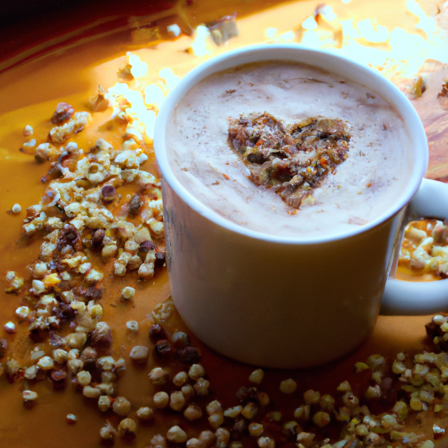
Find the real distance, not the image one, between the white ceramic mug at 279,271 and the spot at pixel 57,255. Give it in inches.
Looks like 4.6 in.
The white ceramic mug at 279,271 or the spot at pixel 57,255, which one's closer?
It looks like the white ceramic mug at 279,271 is nearer.
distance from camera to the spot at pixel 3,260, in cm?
It's about 32.8 cm away.
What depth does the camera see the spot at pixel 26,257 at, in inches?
Looks like 13.0 in.
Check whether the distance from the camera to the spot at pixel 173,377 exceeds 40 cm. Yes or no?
No.
